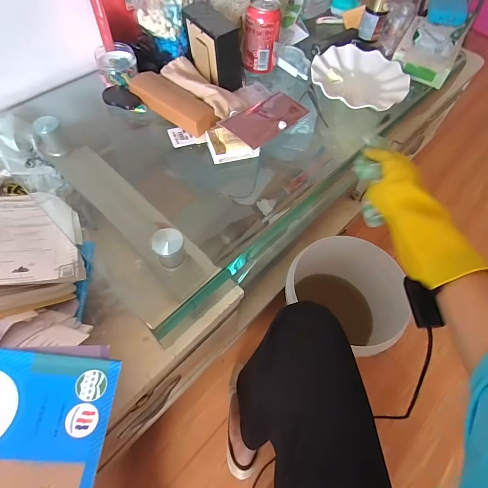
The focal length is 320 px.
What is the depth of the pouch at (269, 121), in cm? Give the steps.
Edge pixels: (219, 124), (308, 110)
True size ≈ 14.6 cm
Size in pixels = √((308 - 219)² + (124 - 110)²) = 90 px
Depth = focal length × true size / size in pixels = 320 × 14.6 / 90 = 51.9 cm
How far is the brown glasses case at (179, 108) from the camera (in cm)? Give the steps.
Edge pixels: (133, 76), (211, 127)
True size ≈ 15.8 cm
Size in pixels = √((211 - 133)² + (127 - 76)²) = 93 px
Depth = focal length × true size / size in pixels = 320 × 15.8 / 93 = 54.4 cm
